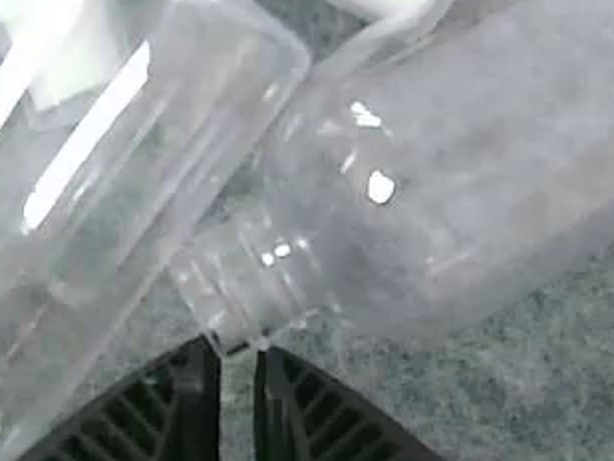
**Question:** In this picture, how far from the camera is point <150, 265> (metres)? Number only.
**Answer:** 0.143

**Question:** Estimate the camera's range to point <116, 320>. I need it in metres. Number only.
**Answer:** 0.141

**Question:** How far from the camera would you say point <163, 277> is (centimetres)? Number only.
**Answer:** 14.6

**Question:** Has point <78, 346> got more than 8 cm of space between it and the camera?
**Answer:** Yes.

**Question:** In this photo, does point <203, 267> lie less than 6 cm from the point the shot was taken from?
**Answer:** No.

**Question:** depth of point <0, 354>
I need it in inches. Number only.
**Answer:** 5.4

